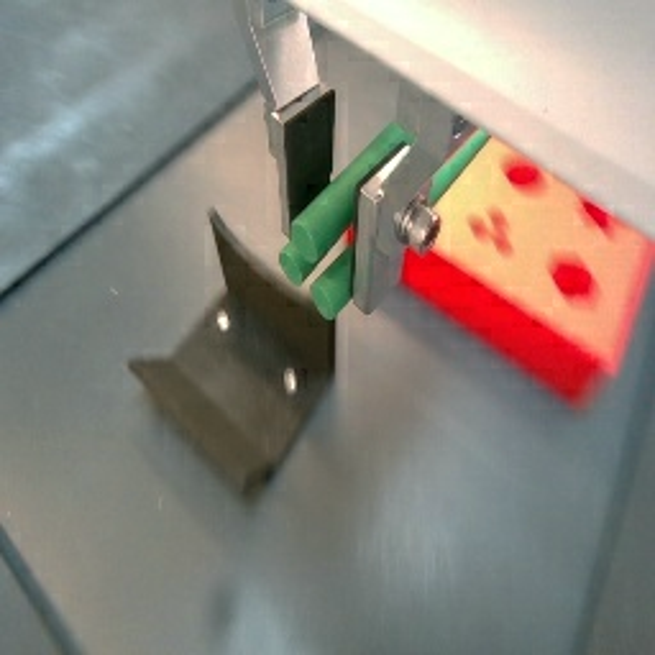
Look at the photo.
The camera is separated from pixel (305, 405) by 12.4 inches.
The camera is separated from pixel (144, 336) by 14.0 inches.
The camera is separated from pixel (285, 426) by 12.1 inches.
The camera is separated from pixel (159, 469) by 11.8 inches.
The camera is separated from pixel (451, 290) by 13.3 inches.
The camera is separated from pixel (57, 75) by 16.0 inches.
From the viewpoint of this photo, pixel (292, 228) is 5.2 inches away.
